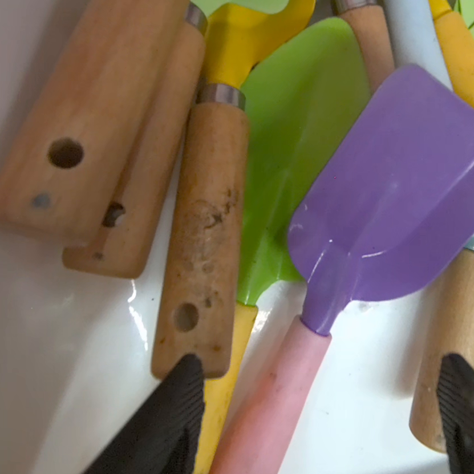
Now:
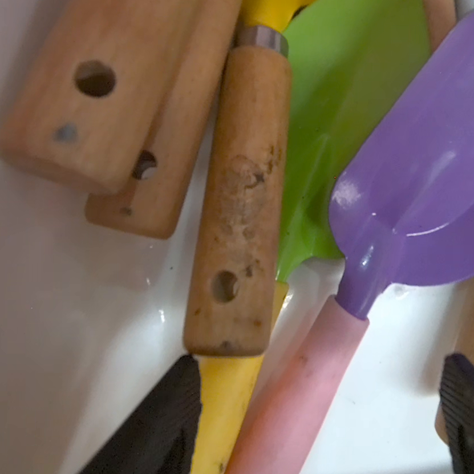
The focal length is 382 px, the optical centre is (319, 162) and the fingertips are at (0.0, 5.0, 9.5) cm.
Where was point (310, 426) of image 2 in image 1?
[282, 437]
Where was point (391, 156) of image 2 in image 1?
[343, 188]
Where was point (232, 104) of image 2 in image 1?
[193, 154]
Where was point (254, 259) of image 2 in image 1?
[213, 291]
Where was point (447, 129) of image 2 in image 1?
[388, 163]
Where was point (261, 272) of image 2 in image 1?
[220, 302]
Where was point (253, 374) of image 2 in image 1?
[228, 391]
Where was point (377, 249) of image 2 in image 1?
[335, 271]
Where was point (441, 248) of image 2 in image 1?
[392, 267]
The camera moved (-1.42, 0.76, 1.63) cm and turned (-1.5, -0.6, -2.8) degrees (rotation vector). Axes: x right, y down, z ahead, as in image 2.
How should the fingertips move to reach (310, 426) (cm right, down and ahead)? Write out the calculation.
Same point in image 1: (282, 437)
Lens distortion: small
Without the rotation = (282, 437) rotated by (1.5, 0.6, 2.8) degrees = (274, 420)
Disparity in x = 274 − 310 = -36 px
Pixels from centre = 274 − 319 = -45 px
Depth = (focal length × move right − pixels from centre × move ahead) ÷ disparity = (382 × (-1.42) − (-45) × 1.63) ÷ (-36) = (-542.44 − (-73.35)) ÷ (-36) = -469.09 ÷ (-36) = 13.0 cm
Right of the camera ≈ -0.3 cm
Down from the camera ≈ 8.4 cm
Offset = (right, down, depth) − fingertips = (-0.3, 8.4, 13.0) − (0.0, 5.0, 9.5) = (-0.3, 3.4, 3.5) cm
Is that point where the fingertips would close? no
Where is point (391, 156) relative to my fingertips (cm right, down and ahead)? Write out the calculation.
Same point in image 1: (343, 188)
Lens distortion: small
Without the rotation = (343, 188) rotated by (1.5, 0.6, 2.8) degrees = (346, 179)
Disparity in x = 346 − 391 = -45 px
Pixels from centre = 346 − 319 = 27 px
Depth = (focal length × move right − pixels from centre × move ahead) ÷ disparity = (382 × (-1.42) − 27 × 1.63) ÷ (-45) = (-542.44 − 44.01) ÷ (-45) = -586.45 ÷ (-45) = 13.0 cm
Right of the camera = (x − centre x) × depth ÷ focal length = (391 − 319) × 13.0 ÷ 382 = 2.5 cm
Down from the camera = (y − centre y) × depth ÷ focal length = (156 − 162) × 13.0 ÷ 382 = -0.2 cm
Offset = (right, down, depth) − fingertips = (2.5, -0.2, 13.0) − (0.0, 5.0, 9.5) = (2.5, -5.2, 3.5) cm
Is that point where the fingertips would close? no
